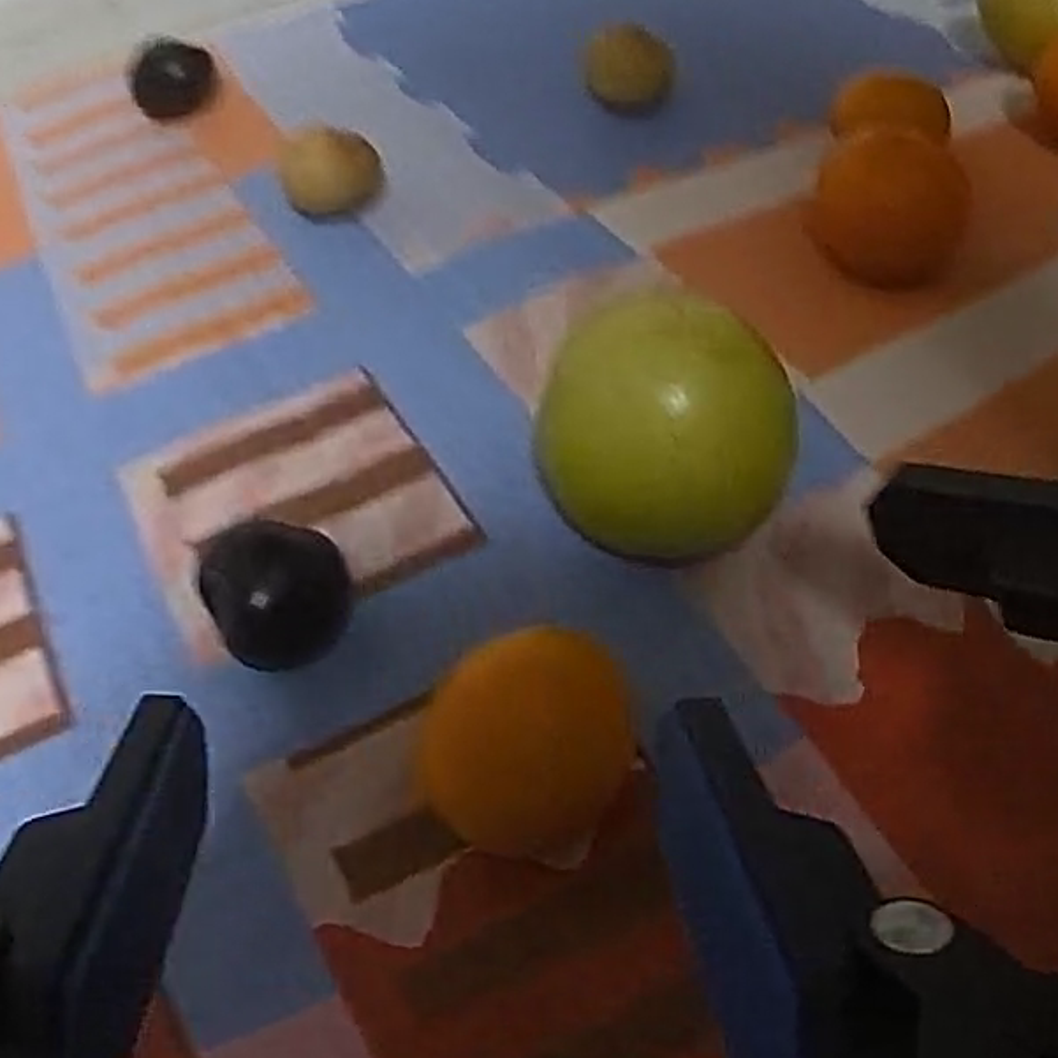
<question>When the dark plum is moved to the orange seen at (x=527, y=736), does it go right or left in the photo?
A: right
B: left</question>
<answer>A</answer>
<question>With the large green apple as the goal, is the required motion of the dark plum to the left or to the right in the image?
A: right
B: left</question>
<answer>A</answer>
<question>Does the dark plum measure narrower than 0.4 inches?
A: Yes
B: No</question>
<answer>B</answer>
